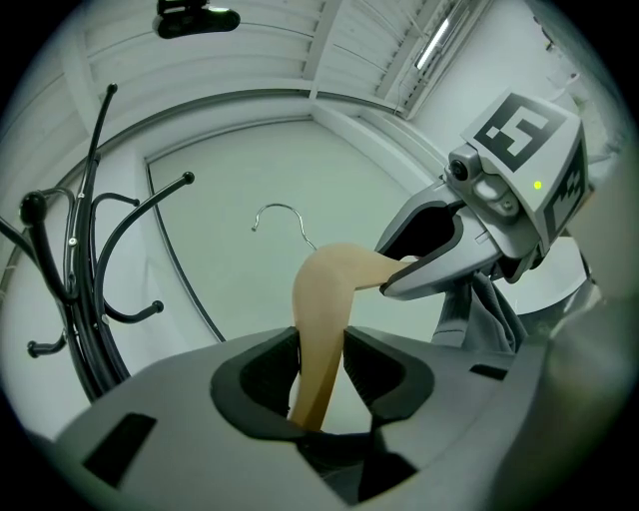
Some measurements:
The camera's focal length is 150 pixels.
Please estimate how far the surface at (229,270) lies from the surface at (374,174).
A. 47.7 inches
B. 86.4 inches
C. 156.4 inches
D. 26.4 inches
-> A.
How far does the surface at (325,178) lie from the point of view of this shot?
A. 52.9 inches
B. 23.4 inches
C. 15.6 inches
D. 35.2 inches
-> D.
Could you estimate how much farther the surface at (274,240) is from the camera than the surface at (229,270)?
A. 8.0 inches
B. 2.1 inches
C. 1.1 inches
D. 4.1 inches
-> D.
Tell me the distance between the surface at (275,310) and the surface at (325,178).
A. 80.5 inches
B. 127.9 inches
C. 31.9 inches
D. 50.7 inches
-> C.
